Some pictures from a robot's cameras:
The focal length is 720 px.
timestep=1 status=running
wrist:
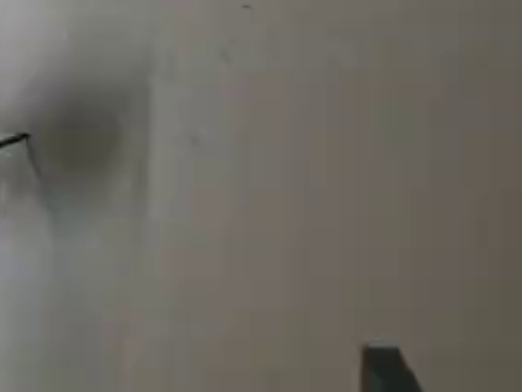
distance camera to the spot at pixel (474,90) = 597 mm.
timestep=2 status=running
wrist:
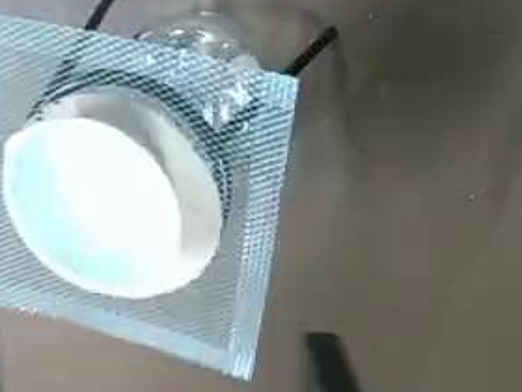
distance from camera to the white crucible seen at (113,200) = 243 mm.
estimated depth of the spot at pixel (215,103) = 239 mm.
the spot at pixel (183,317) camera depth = 285 mm.
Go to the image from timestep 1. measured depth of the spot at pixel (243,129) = 588 mm.
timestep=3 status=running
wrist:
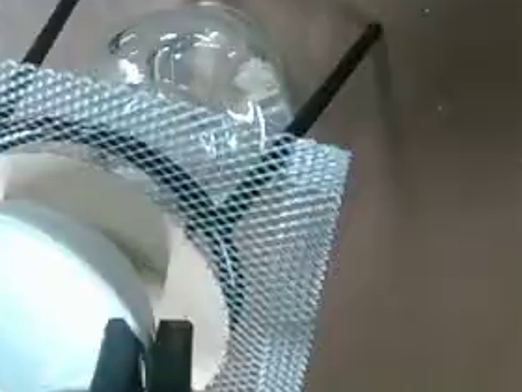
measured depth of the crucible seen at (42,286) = 163 mm.
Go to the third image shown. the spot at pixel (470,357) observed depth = 340 mm.
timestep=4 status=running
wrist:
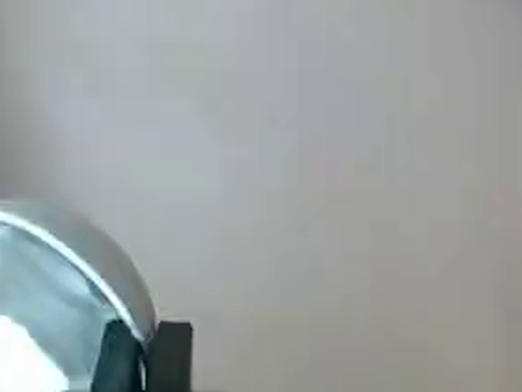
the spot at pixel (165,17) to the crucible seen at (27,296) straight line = 194 mm.
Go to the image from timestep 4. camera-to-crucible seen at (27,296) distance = 157 mm.
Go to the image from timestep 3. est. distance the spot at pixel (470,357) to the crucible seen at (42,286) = 232 mm.
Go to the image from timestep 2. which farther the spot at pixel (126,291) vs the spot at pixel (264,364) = The spot at pixel (264,364).
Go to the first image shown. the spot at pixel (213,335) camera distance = 618 mm.
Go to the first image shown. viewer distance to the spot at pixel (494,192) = 614 mm.
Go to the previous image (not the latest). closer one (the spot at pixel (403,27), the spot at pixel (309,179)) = The spot at pixel (309,179).
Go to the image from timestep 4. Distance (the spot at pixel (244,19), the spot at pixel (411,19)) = 70 mm.
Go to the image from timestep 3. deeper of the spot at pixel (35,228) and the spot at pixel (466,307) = The spot at pixel (466,307).
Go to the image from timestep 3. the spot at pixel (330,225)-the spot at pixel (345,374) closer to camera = The spot at pixel (330,225).
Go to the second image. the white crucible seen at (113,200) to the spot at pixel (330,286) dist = 203 mm.
